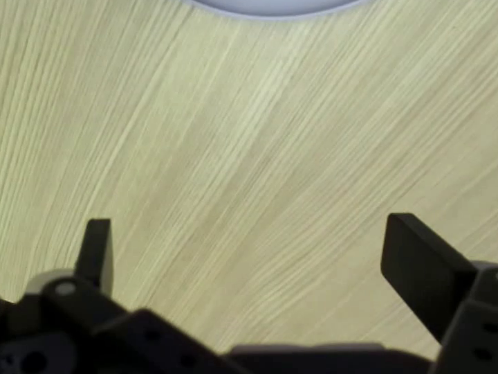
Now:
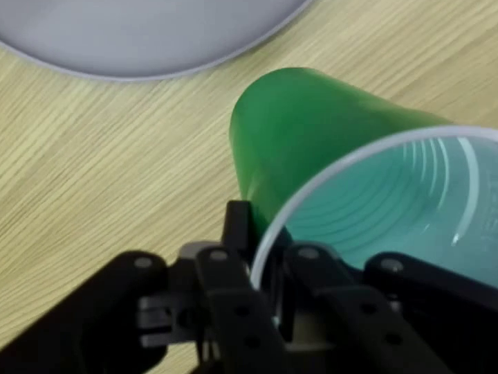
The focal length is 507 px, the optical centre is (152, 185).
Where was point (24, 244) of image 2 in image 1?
[273, 189]
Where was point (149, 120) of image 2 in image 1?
[371, 39]
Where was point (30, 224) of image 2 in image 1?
[276, 170]
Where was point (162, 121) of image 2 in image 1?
[385, 36]
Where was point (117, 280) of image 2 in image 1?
on the gripper
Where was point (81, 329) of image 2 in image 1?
on the gripper
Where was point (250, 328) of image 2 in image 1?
on the gripper
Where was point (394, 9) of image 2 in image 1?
out of view
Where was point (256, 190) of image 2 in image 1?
moved
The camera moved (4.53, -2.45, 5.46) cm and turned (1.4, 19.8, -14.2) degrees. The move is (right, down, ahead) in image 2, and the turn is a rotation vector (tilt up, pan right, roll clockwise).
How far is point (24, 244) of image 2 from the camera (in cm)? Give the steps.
In image 1: (273, 189)
Lens distortion: small
With the camera's turn undone = (273, 189) rotated by (-1.4, -19.8, 14.2) degrees = (91, 209)
Disparity in x = 91 - 24 = 67 px
Pixels from centre = 91 - 152 = -61 px
Depth = (focal length × move right - pixels from centre × move ahead) / disparity = (507 × 4.53 - (-61) × 5.46) / 67 = (2296.71 - (-333.06)) / 67 = 2629.77 / 67 = 39.3 cm
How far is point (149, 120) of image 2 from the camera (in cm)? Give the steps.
In image 1: (371, 39)
Lens distortion: small
With the camera's turn undone = (371, 39) rotated by (-1.4, -19.8, 14.2) degrees = (209, 97)
Disparity in x = 209 - 149 = 60 px
Pixels from centre = 209 - 152 = 57 px
Depth = (focal length × move right - pixels from centre × move ahead) / disparity = (507 × 4.53 - 57 × 5.46) / 60 = (2296.71 - 311.22) / 60 = 1985.49 / 60 = 33.1 cm
